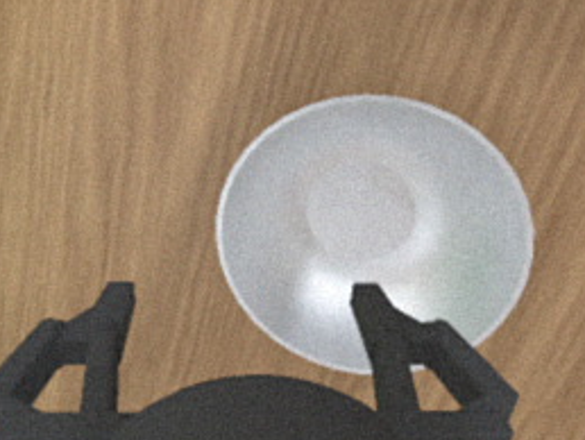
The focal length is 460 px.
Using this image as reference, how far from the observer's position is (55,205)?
0.327 m

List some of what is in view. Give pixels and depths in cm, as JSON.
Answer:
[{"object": "bowl", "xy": [372, 223], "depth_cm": 30.1}]

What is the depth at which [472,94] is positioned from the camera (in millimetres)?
267

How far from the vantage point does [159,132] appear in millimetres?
295

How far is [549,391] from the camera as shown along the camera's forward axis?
338 millimetres

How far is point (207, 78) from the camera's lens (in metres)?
0.278
